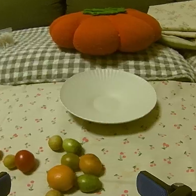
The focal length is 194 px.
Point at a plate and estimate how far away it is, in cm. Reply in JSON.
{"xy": [108, 96], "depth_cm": 45.5}
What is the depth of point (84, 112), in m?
0.39
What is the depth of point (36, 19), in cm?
91.7
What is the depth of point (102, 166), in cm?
31.4
